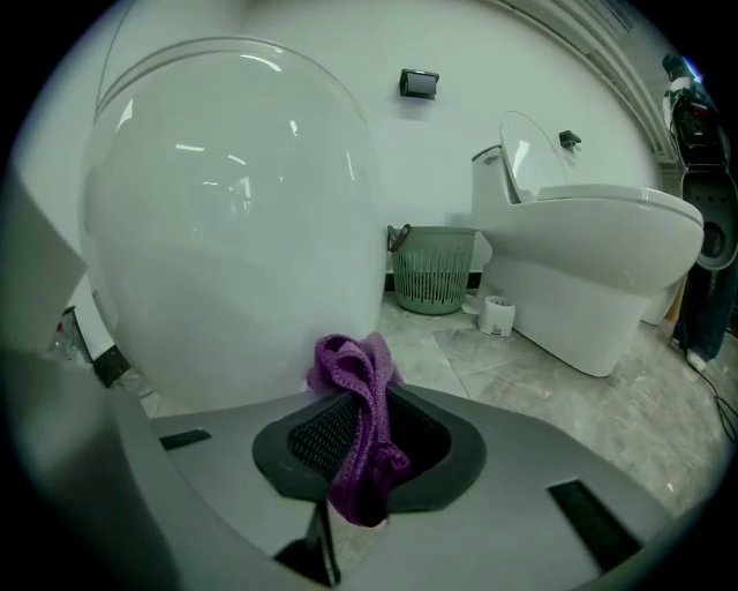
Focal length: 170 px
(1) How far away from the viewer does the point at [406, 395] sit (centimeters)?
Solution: 8.4 centimeters.
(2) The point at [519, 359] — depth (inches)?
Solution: 14.3 inches.
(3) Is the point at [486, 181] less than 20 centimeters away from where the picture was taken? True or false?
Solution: False.
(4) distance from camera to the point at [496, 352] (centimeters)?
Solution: 40.2 centimeters.
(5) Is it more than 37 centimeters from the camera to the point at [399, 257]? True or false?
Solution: True.
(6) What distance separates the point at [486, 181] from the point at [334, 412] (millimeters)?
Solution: 759 millimeters.
